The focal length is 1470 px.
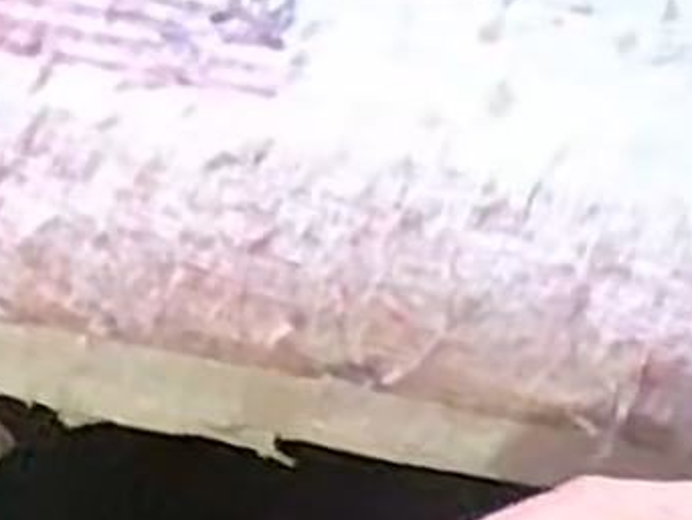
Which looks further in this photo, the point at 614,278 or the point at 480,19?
the point at 480,19

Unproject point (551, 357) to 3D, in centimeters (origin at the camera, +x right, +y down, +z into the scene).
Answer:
(3.3, 1.6, 23.6)

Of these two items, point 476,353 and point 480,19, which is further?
point 480,19

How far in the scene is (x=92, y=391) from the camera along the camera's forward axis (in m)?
0.27

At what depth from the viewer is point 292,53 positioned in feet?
0.85

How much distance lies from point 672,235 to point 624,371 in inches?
0.96

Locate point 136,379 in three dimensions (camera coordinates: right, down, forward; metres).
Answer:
(-0.038, 0.022, 0.265)

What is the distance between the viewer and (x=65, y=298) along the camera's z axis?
243 millimetres

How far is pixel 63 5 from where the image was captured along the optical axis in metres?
0.26

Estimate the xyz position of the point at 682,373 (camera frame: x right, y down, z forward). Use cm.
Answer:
(5.4, 1.8, 23.5)

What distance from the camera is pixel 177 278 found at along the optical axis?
24.2 cm

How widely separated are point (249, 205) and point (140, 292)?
0.02m

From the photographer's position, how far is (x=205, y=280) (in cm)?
24.2

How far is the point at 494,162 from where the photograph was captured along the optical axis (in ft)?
0.81

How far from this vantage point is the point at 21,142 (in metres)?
0.25

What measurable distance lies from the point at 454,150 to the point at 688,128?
4.2 cm

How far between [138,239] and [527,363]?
6.7 centimetres

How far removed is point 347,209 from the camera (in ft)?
0.79

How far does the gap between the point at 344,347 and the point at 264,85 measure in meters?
0.05
